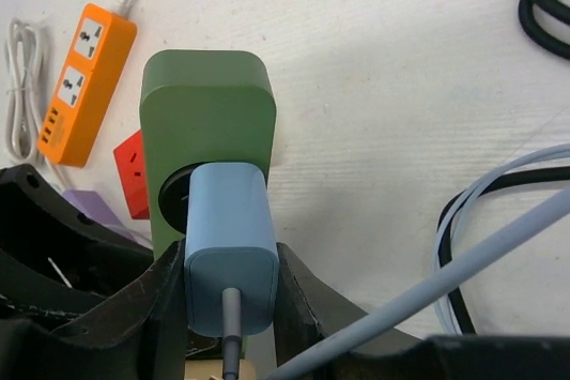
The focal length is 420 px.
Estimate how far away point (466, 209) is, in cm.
23.8
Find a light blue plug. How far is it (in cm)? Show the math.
Pixel: (231, 252)
Edges: (185, 249), (276, 249)
Size in the image = 276 - 185 = 91 px
True size ≈ 2.6 cm
Distance = focal length · true size / size in the image = 420 · 2.6 / 91 = 12.0 cm
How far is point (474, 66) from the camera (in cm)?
24.0
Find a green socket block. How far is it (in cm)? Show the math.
Pixel: (208, 104)
Edges: (146, 155), (271, 143)
Size in the image = √((271 - 146)² + (155 - 143)²) = 126 px
True size ≈ 4.4 cm
Distance = focal length · true size / size in the image = 420 · 4.4 / 126 = 14.7 cm
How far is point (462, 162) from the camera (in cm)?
24.2
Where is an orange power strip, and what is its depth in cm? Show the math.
Pixel: (105, 35)
Edges: (57, 163), (113, 14)
Size in the image = √((113 - 57)² + (163 - 14)²) = 159 px
True size ≈ 15.3 cm
Distance = focal length · true size / size in the image = 420 · 15.3 / 159 = 40.4 cm
